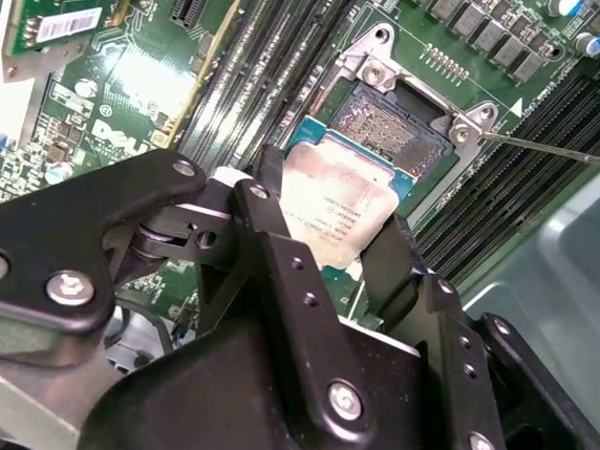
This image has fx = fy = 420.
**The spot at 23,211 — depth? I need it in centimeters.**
7.1

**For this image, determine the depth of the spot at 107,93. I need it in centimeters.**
17.7

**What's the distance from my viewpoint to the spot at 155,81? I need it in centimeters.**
17.4

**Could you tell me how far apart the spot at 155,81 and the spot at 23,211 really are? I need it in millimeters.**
119

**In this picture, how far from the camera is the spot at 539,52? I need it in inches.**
6.5

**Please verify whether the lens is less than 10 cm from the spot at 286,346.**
Yes

